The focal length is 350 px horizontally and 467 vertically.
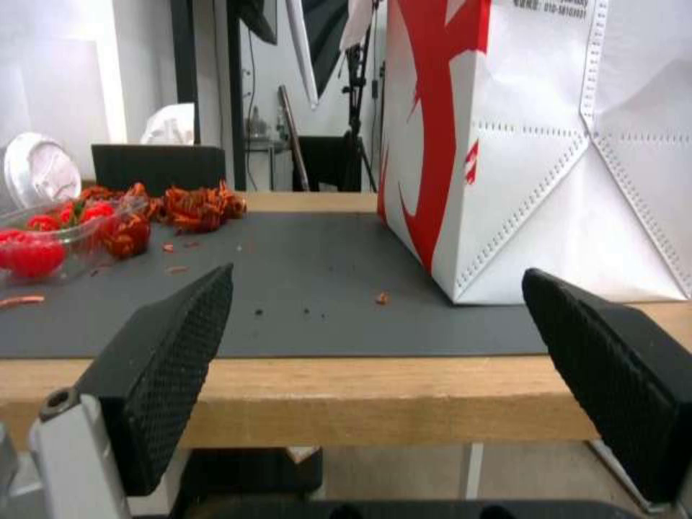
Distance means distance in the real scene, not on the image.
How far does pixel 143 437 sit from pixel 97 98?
2.808 feet

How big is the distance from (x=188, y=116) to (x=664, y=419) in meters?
0.81

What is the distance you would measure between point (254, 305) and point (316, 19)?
119.0 cm

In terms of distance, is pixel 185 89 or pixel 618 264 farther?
pixel 185 89

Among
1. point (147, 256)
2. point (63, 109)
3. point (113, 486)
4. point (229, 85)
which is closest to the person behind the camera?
point (113, 486)

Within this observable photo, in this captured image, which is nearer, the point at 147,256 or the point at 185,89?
the point at 147,256

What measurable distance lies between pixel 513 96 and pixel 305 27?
1.17 meters

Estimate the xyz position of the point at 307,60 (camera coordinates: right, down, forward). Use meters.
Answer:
(-0.136, -0.524, 1.223)

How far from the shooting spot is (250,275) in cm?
30.8

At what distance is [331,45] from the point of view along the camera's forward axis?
4.172ft

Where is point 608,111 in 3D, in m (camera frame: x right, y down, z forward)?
(0.176, -0.075, 0.233)

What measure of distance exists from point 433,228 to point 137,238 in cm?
28.8

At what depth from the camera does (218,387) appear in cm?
17.0

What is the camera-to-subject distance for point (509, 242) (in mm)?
246

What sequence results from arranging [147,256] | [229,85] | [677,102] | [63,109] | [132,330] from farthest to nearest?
[229,85] > [63,109] > [147,256] > [677,102] > [132,330]

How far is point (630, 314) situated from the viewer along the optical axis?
0.09 m

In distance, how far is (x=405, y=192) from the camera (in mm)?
343

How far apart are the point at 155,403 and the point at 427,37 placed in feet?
0.91

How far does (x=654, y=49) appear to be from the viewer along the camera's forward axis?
223 millimetres

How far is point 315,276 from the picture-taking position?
30.6 cm

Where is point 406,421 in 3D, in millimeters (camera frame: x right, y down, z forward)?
(29, 58, 169)

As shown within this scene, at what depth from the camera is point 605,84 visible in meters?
0.23

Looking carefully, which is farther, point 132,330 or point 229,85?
point 229,85
